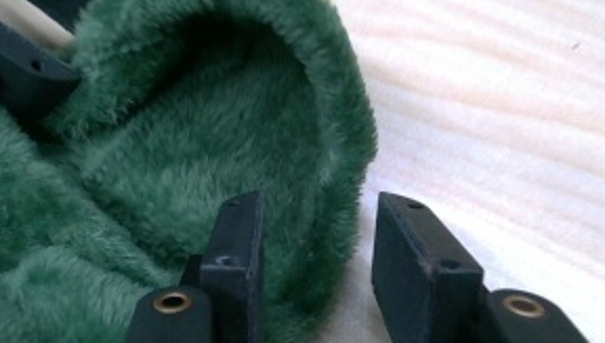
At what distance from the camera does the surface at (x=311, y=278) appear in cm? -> Roughly 11.4cm
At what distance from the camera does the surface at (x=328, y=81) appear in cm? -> Roughly 10.0cm
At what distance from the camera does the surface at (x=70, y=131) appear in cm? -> Roughly 12.6cm
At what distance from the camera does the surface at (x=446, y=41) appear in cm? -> Roughly 16.0cm
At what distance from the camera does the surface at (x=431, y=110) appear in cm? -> Roughly 14.7cm
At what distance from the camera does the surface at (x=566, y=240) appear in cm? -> Roughly 12.3cm
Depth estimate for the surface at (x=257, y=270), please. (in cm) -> Roughly 7.3cm
